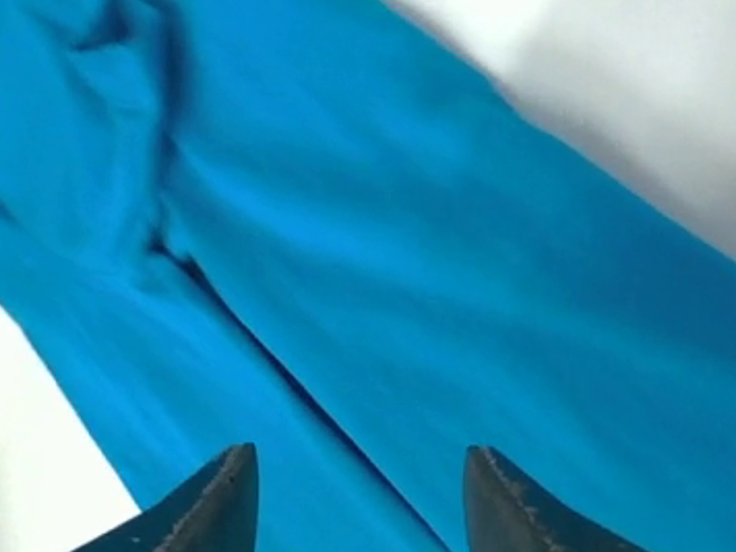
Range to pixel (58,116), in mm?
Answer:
360
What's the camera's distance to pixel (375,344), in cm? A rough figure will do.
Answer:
25
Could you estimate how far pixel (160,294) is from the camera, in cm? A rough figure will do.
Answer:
33
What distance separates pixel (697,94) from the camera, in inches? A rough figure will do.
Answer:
8
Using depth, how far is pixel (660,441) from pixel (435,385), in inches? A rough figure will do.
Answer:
3
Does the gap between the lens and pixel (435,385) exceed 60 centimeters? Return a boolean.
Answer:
false
